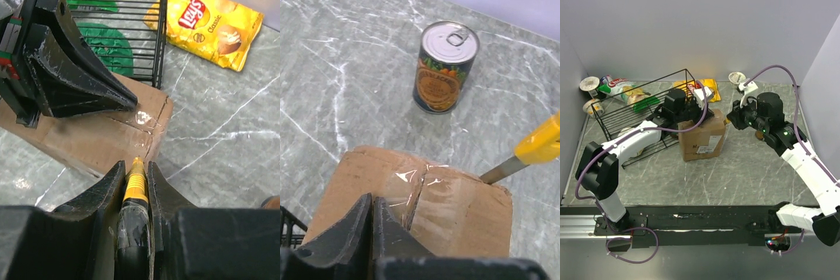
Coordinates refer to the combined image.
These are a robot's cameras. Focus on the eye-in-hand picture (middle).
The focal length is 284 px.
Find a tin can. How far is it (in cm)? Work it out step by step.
Pixel: (444, 66)
Edge pixels: (422, 109), (457, 23)
Size in pixels = √((457 - 422)² + (109 - 23)²) = 93 px
Real size ≈ 12.3 cm
Distance from the camera = focal length × real size / size in pixels = 284 × 12.3 / 93 = 37.6 cm
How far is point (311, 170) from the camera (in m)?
0.397
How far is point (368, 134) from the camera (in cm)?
42.3
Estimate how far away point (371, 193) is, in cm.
15.4
